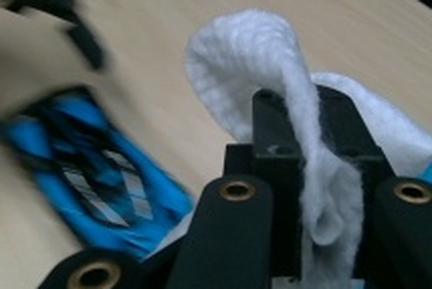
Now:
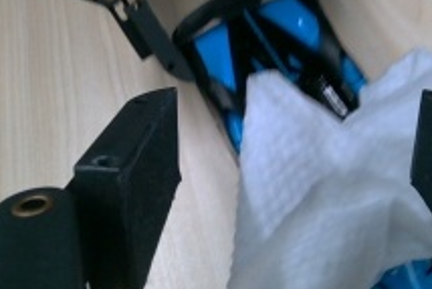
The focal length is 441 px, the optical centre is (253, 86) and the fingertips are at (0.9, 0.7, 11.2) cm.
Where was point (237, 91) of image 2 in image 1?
[45, 156]
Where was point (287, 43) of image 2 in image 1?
[78, 124]
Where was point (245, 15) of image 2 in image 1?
[45, 111]
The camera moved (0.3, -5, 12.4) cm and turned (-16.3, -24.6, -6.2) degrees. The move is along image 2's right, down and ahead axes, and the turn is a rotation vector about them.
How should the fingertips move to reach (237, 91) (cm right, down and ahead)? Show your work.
Same point in image 1: (45, 156)
Lens distortion: small
Without the rotation = (45, 156) rotated by (16.3, 24.6, 6.2) degrees = (250, 16)
Shift in y = 16 - 91 = -75 px
Pixels from centre = 16 - 86 = -70 px
Depth = (focal length * move down - pixels from centre * move ahead) / shift = (441 * (-5) - (-70) * 12.4) / (-75) = (-2205 - (-868)) / (-75) = -1337 / (-75) = 17.8 cm
Right of the camera = (x - centre x) * depth / focal length = (237 - 253) * 17.8 / 441 = -0.6 cm
Down from the camera = (y - centre y) * depth / focal length = (91 - 86) * 17.8 / 441 = 0.2 cm
Offset = (right, down, depth) - fingertips = (-0.6, 0.2, 17.8) - (0.9, 0.7, 11.2) = (-1.5, -0.5, 6.6) cm
If I closed now, would that point be between the fingertips? no
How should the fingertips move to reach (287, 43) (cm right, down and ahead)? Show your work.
Same point in image 1: (78, 124)
Lens distortion: small
Without the rotation = (78, 124) rotated by (16.3, 24.6, 6.2) degrees = (279, -11)
Shift in y = -11 - 43 = -54 px
Pixels from centre = -11 - 86 = -97 px
Depth = (focal length * move down - pixels from centre * move ahead) / shift = (441 * (-5) - (-97) * 12.4) / (-54) = (-2205 - (-1202.8)) / (-54) = -1002.2 / (-54) = 18.6 cm
Right of the camera = (x - centre x) * depth / focal length = (287 - 253) * 18.6 / 441 = 1.4 cm
Down from the camera = (y - centre y) * depth / focal length = (43 - 86) * 18.6 / 441 = -1.8 cm
Offset = (right, down, depth) - fingertips = (1.4, -1.8, 18.6) - (0.9, 0.7, 11.2) = (0.5, -2.5, 7.4) cm
If I closed now, would that point be between the fingertips? no
